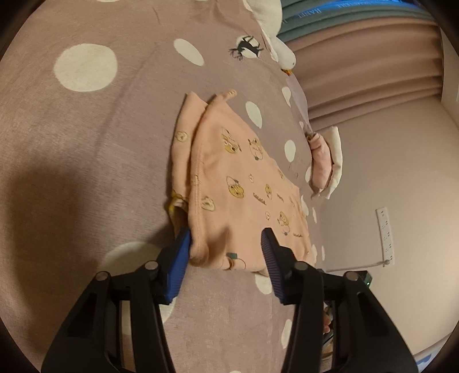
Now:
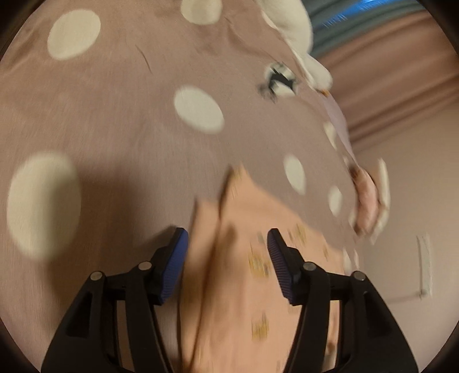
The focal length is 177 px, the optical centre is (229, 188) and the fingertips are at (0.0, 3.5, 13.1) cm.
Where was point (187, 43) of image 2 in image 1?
[184, 11]
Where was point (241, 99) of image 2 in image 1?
[217, 54]
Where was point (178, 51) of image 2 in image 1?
[178, 15]
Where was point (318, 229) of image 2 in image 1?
[272, 157]
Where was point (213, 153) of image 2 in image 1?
[197, 77]
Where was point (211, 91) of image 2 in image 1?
[197, 45]
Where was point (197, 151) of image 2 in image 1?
[187, 71]
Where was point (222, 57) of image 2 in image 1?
[207, 25]
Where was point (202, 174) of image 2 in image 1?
[190, 83]
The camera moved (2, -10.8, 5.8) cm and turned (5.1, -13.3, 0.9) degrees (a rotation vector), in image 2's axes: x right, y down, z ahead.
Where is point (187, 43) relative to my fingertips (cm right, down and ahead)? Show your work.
Same point in image 1: (184, 11)
Lens distortion: too large to triangulate
Estimated depth ≈ 16.8 cm
Right of the camera ≈ -5.6 cm
Down from the camera ≈ -18.9 cm
Offset = (right, down, depth) - fingertips = (-5.6, -18.9, 16.8) - (0.0, 3.5, 13.1) = (-5.6, -22.4, 3.7) cm
Between the fingers? no
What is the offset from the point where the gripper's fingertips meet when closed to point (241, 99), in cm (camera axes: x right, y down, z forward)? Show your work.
Same point in image 1: (217, 54)
Lens distortion: too large to triangulate
Estimated depth ≈ 23.4 cm
Right of the camera ≈ 1.8 cm
Down from the camera ≈ -12.9 cm
Offset = (right, down, depth) - fingertips = (1.8, -12.9, 23.4) - (0.0, 3.5, 13.1) = (1.8, -16.4, 10.3) cm
Between the fingers? no
